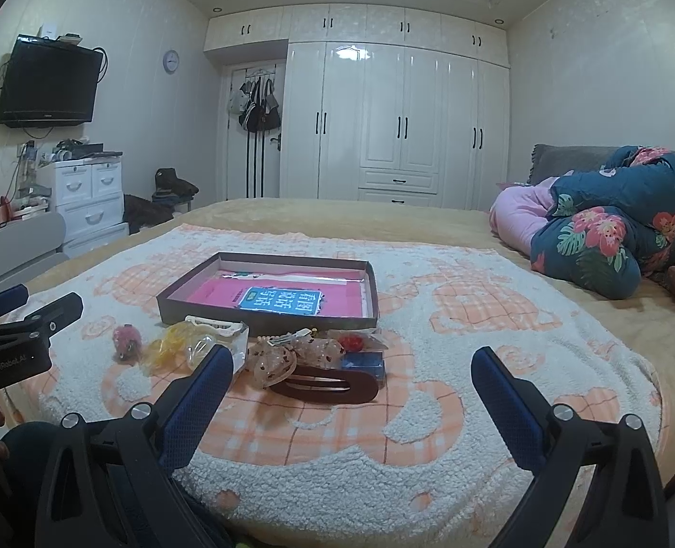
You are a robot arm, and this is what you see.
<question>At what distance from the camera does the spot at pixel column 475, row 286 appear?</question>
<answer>53 centimetres</answer>
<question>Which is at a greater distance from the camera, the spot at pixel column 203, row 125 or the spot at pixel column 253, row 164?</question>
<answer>The spot at pixel column 253, row 164</answer>
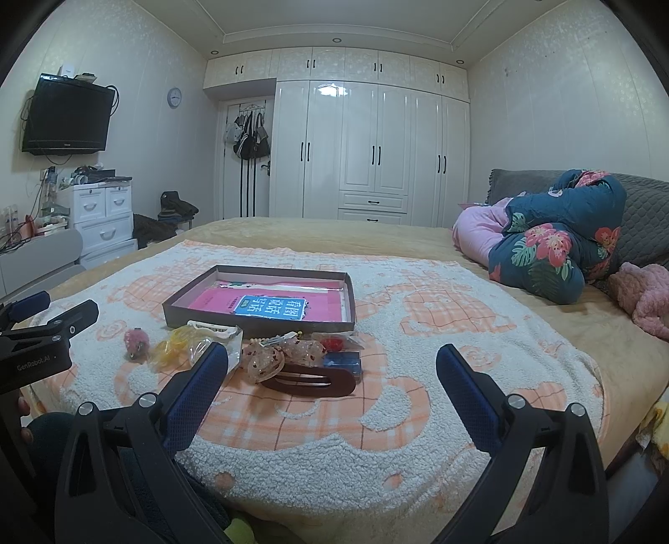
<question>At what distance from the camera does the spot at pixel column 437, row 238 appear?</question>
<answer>140 centimetres</answer>
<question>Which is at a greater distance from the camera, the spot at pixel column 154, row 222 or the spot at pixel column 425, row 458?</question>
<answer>The spot at pixel column 154, row 222</answer>
